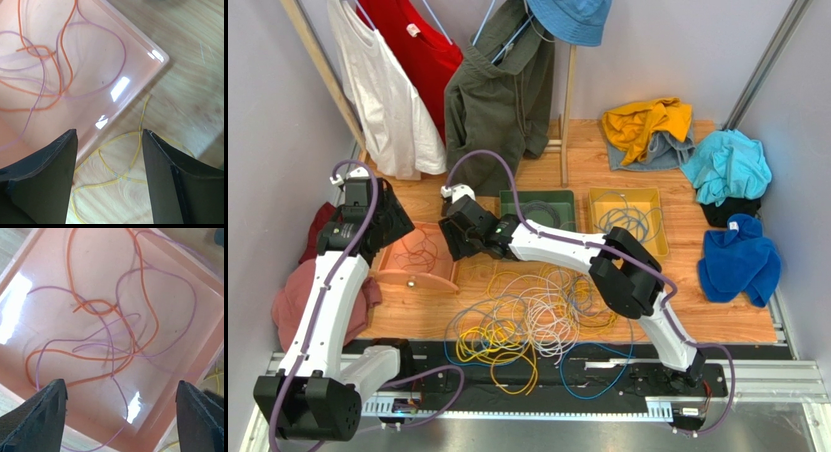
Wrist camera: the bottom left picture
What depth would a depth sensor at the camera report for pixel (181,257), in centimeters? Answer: Estimated at 30.1cm.
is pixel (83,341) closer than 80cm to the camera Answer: Yep
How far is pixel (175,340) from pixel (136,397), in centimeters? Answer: Somewhere around 6.5cm.
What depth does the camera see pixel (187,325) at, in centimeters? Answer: 32.9cm, roughly.
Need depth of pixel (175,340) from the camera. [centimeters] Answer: The depth is 32.9cm.
